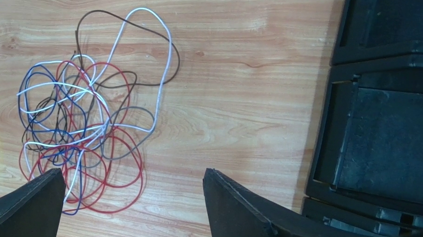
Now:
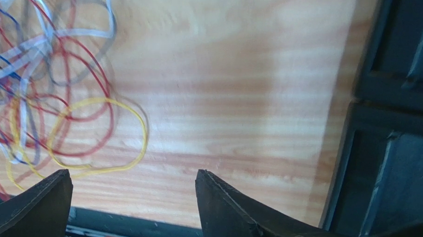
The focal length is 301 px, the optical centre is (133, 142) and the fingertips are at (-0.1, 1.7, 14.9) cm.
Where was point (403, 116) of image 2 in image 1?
[330, 208]
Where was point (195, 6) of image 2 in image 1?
[209, 122]
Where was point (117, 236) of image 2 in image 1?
out of view
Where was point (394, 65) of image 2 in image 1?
[325, 177]
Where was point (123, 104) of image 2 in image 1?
[150, 179]
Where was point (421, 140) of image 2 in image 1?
[341, 224]
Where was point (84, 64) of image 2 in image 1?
[127, 147]
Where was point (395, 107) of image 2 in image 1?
[326, 202]
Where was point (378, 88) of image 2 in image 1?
[317, 189]
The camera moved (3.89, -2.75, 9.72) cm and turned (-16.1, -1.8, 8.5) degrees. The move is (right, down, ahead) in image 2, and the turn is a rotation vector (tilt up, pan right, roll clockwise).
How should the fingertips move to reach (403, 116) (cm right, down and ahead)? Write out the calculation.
In image 1: (330, 208)
Lens distortion: small
Corrected for the turn = (330, 208) rotated by (16.1, 1.8, -8.5) degrees = (344, 92)
Disparity in x = 344 - 403 = -59 px
Pixels from centre = 344 - 133 = 211 px
Depth = (focal length × move right - pixels from centre × move ahead) / disparity = (301 × 3.89 - 211 × 9.72) / (-59) = (1170.89 - 2050.92) / (-59) = -880.03 / (-59) = 14.9 cm
Right of the camera ≈ 13.6 cm
Down from the camera ≈ -1.3 cm
Offset = (right, down, depth) - fingertips = (13.6, -1.3, 14.9) - (-0.1, 1.7, 14.9) = (13.7, -3.0, 0.0) cm
Between the fingers? no
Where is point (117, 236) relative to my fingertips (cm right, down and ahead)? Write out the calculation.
In image 1: out of view, so can't triangulate
Depth ≈ 30.9 cm
Right of the camera ≈ -1.6 cm
Down from the camera ≈ 9.8 cm
Offset = (right, down, depth) - fingertips = (-1.6, 9.8, 30.9) - (-0.1, 1.7, 14.9) = (-1.5, 8.1, 16.0) cm
Between the fingers? no
